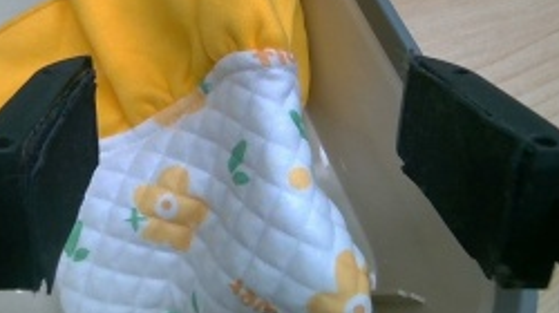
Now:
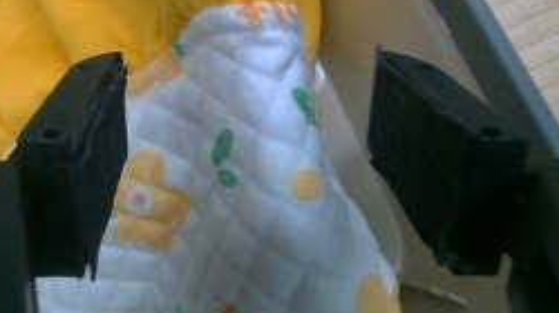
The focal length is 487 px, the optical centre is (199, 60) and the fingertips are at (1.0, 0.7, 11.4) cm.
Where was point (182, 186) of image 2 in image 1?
[202, 193]
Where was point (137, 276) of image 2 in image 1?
[158, 273]
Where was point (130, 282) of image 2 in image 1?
[152, 279]
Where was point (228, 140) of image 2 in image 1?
[242, 149]
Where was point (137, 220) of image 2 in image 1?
[163, 222]
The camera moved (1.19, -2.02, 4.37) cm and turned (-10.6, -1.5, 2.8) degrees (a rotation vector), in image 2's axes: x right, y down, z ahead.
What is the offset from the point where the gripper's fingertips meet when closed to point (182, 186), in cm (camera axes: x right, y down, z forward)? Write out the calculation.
Match in image 1: (202, 193)
Lens distortion: small
Corrected for the turn = (202, 193) rotated by (10.6, 1.5, -2.8) degrees = (219, 99)
Shift in y = 99 − 186 = -87 px
Pixels from centre = 99 − 60 = 39 px
Depth = (focal length × move down − pixels from centre × move ahead) ÷ shift = (487 × (-2.02) − 39 × 4.37) ÷ (-87) = (-983.74 − 170.43) ÷ (-87) = -1154.17 ÷ (-87) = 13.3 cm
Right of the camera = (x − centre x) × depth ÷ focal length = (182 − 199) × 13.3 ÷ 487 = -0.5 cm
Down from the camera = (y − centre y) × depth ÷ focal length = (186 − 60) × 13.3 ÷ 487 = 3.4 cm
From the fingertips = (right, down, depth) − fingertips = (-0.5, 3.4, 13.3) − (1.0, 0.7, 11.4) = (-1.5, 2.7, 1.9) cm
Between the fingers? no
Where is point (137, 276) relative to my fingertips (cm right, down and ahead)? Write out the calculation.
Match in image 1: (158, 273)
Lens distortion: small
Corrected for the turn = (158, 273) rotated by (10.6, 1.5, -2.8) degrees = (181, 174)
Shift in y = 174 − 276 = -102 px
Pixels from centre = 174 − 60 = 114 px
Depth = (focal length × move down − pixels from centre × move ahead) ÷ shift = (487 × (-2.02) − 114 × 4.37) ÷ (-102) = (-983.74 − 498.18) ÷ (-102) = -1481.92 ÷ (-102) = 14.5 cm
Right of the camera = (x − centre x) × depth ÷ focal length = (137 − 199) × 14.5 ÷ 487 = -1.8 cm
Down from the camera = (y − centre y) × depth ÷ focal length = (276 − 60) × 14.5 ÷ 487 = 6.4 cm
From the fingertips = (right, down, depth) − fingertips = (-1.8, 6.4, 14.5) − (1.0, 0.7, 11.4) = (-2.8, 5.7, 3.1) cm
Between the fingers? no
